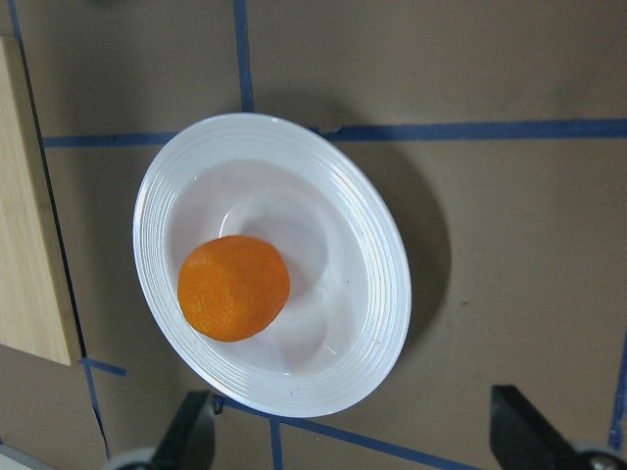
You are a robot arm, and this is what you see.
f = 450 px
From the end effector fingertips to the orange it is one hundred forty-eight millimetres.
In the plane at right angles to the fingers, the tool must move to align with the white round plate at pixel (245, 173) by sixty-one millimetres left and eighty-six millimetres up.
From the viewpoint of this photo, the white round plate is three hundred twelve millimetres away.
